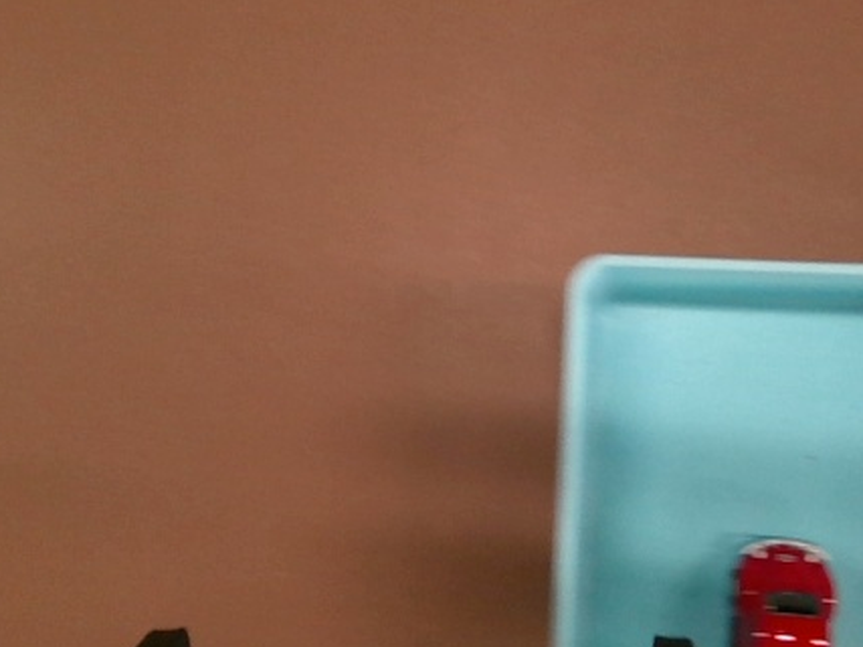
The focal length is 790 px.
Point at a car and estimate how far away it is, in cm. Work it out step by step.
Location: (787, 601)
Edge pixels: (735, 640), (832, 645)
Span in the image = sqrt((832 - 735)**2 + (645 - 640)**2) = 97 px
Real span ~ 4.2 cm
Depth = focal length * real span / span in the image = 790 * 4.2 / 97 = 34.2 cm
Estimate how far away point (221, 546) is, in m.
0.43
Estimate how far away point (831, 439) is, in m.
0.38
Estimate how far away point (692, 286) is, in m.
0.34
